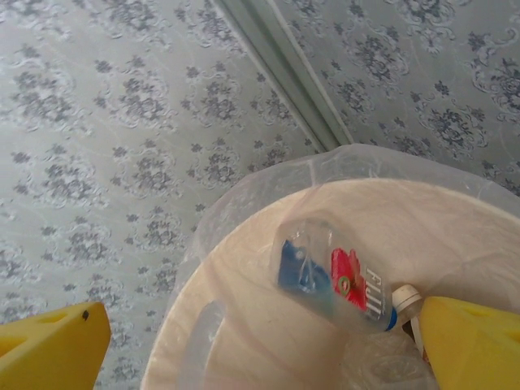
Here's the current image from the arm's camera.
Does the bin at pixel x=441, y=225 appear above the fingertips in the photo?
Yes.
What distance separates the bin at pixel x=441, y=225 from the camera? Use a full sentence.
From where the picture was taken, the bin at pixel x=441, y=225 is about 19.6 centimetres away.
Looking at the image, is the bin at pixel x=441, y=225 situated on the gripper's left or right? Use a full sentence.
To reach the bin at pixel x=441, y=225, the hand has to go right.
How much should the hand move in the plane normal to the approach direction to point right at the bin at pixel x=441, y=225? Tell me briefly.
Shift 11.2 centimetres to the right and 2.9 centimetres down.
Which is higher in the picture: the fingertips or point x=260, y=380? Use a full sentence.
The fingertips are higher in the picture.
